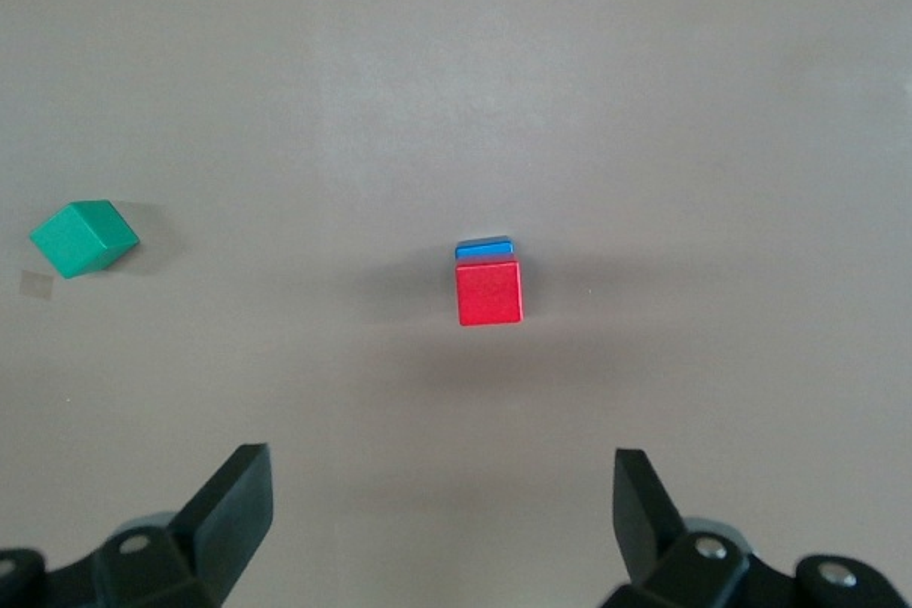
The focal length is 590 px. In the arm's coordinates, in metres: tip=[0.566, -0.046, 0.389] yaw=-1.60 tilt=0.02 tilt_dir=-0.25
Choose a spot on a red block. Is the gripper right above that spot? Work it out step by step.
Red block: at (487, 282)
Going straight down, the gripper lands at: (467, 286)
Error right in the image ≈ 0.016 m
Error up in the image ≈ 0.003 m
Image right, in the arm's axes = (cos(yaw), sin(yaw)) = (cos(-1.60), sin(-1.60)) = (-0.029, -1.000)
Image up, in the arm's axes = (-sin(yaw), cos(yaw)) = (1.000, -0.029)
Move = error right * image right + error up * image up = 0.016 * (-0.029, -1.000) + 0.003 * (1.000, -0.029) = (0.003, -0.016) m
Goal = tip + move = (0.566, -0.046) + (0.003, -0.016) = (0.569, -0.062) m
Length of the move = sqrt(0.003^2 + (-0.016)^2) = 0.016 m
Lined up (within 0.02 m)? 0.016 < 0.02, so yes
